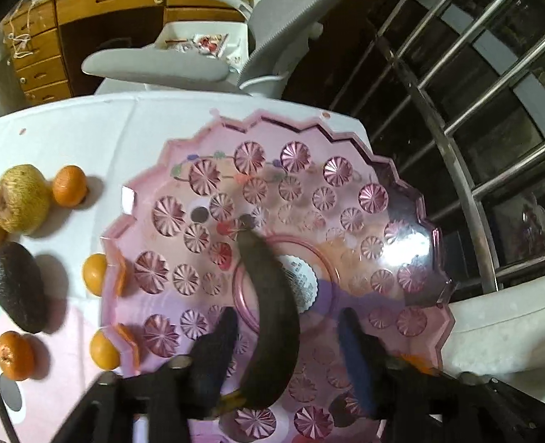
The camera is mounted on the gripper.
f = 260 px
**Find the depth of pixel (435, 100).**
Around 34.7cm.

**Out of pixel (153, 440) and pixel (161, 62), which is closer in?**
Closer: pixel (153, 440)

**Could you estimate how far pixel (142, 288) is from the camera?**
Pixel (142, 288) sits about 14.3cm away.

**Pixel (409, 254) is further than pixel (318, 428) by how much?**
Approximately 8.7cm.

**Is pixel (407, 324) more distant from the camera than 27cm? Yes or no?**
no

**Q: distance between pixel (409, 254) and pixel (435, 100)?**
Looks like 32.3cm.

